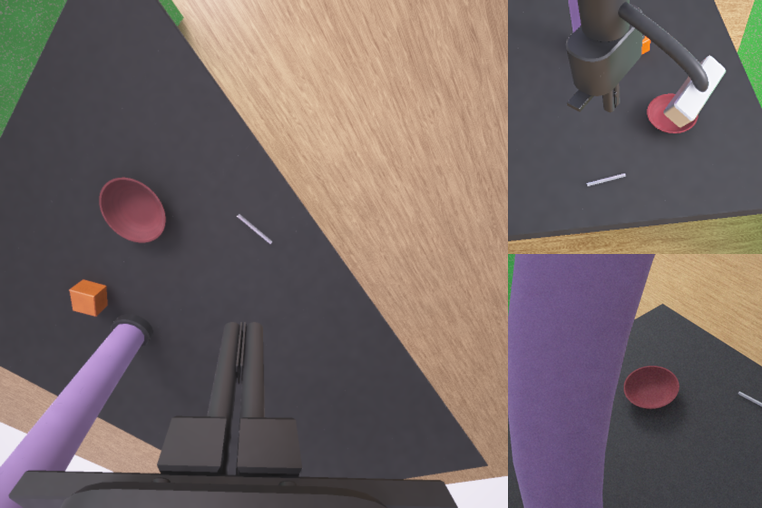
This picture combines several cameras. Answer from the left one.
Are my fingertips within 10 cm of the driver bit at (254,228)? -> nope
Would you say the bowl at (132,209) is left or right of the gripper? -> left
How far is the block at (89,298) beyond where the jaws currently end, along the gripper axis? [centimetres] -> 23.2 cm
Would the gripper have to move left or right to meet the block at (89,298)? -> left
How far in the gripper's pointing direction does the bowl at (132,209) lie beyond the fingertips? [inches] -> 10.0 in
